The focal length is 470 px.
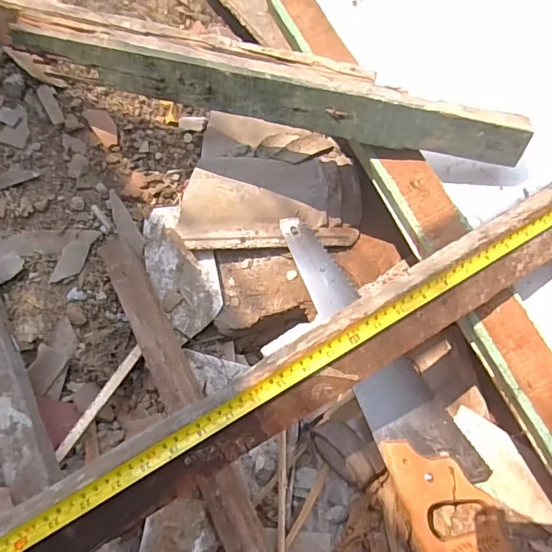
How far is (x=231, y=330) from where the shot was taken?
0.683 metres

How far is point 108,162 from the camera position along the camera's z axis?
723mm

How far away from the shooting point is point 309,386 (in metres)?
0.409

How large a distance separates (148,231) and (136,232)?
0.057ft

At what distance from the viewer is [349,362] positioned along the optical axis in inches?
16.47

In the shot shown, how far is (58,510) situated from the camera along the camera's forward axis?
1.168ft

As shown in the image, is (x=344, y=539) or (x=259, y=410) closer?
(x=259, y=410)

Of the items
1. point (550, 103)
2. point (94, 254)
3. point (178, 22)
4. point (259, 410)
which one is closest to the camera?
point (259, 410)

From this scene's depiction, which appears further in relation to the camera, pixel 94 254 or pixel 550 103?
pixel 94 254

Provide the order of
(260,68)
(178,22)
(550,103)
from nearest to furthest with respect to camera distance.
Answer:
(260,68), (550,103), (178,22)

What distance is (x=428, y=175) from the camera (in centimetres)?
55.3

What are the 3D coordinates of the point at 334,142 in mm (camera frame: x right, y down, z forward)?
(96, -219, 767)

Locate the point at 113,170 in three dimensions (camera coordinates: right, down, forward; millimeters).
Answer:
(-252, -164, 722)

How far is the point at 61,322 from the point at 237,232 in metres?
0.280

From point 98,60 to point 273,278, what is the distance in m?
0.367

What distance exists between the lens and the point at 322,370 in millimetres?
413

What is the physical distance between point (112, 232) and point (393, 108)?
1.410ft

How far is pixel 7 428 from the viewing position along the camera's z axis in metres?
0.511

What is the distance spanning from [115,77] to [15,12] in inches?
5.68

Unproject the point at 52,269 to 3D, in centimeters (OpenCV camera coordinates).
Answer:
(-32.2, -0.9, 67.1)

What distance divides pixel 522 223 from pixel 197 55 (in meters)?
0.398

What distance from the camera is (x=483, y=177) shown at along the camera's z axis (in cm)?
58.1

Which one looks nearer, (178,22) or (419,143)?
(419,143)
